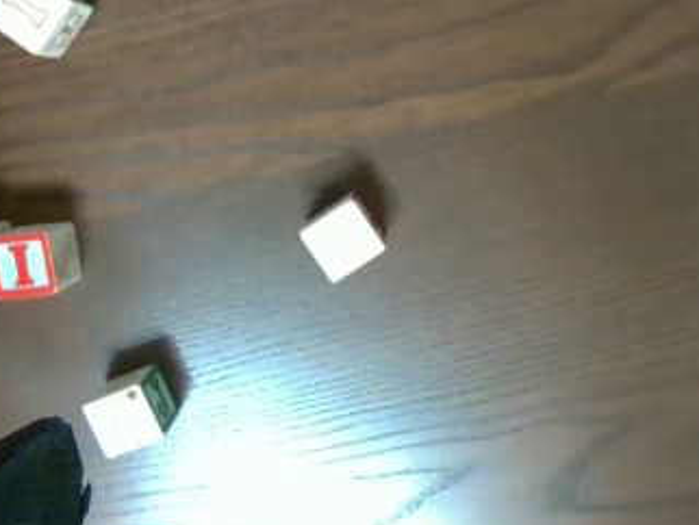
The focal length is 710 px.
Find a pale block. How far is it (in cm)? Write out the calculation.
Pixel: (131, 413)
Endpoints: (118, 377), (145, 446)
Span in pixels = sqrt((145 - 118)**2 + (446 - 377)**2) = 74 px
Real span ~ 3.6 cm
Depth = focal length * real span / span in pixels = 710 * 3.6 / 74 = 34.5 cm
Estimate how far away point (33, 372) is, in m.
0.367
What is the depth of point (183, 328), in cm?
36.7
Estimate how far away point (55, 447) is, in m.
0.090
